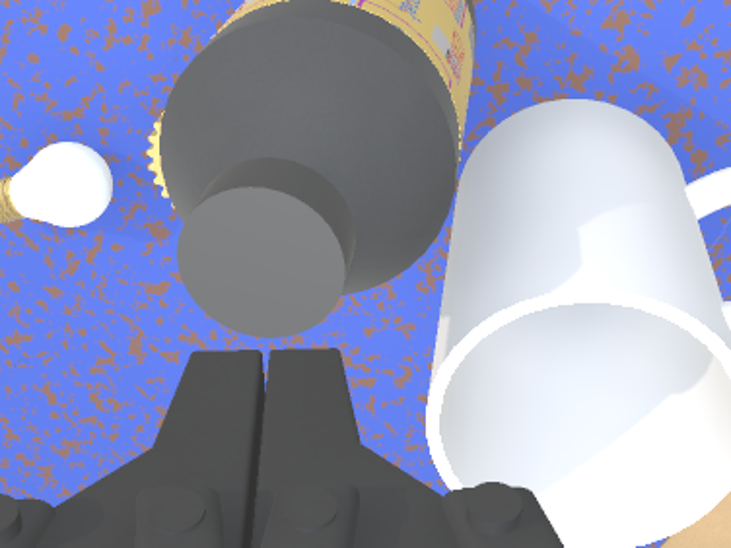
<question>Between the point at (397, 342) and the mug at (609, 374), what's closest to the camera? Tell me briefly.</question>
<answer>The mug at (609, 374), by the look of it.</answer>
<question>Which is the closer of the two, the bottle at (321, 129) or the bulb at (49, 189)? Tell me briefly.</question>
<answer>It looks like the bottle is nearer.</answer>
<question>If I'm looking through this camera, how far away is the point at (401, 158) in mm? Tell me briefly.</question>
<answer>That's 207 mm.</answer>
